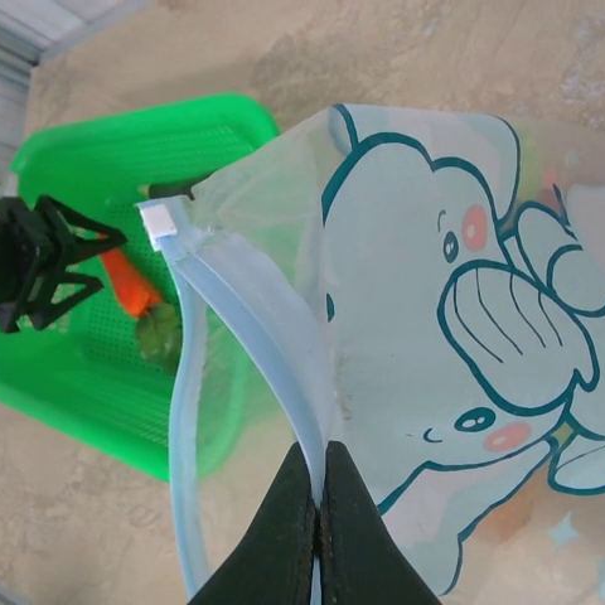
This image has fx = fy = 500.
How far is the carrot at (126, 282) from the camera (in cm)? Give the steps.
Actual span: about 3.1 cm
Opposite edges: (115, 293), (138, 272)
Span in the image = sqrt((138 - 115)^2 + (293 - 272)^2) = 31 px
Distance = focal length * actual span / span in the image = 500 * 3.1 / 31 = 50.0 cm
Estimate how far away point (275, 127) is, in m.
0.314
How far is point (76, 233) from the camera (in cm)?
44.3
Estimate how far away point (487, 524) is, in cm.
29.7
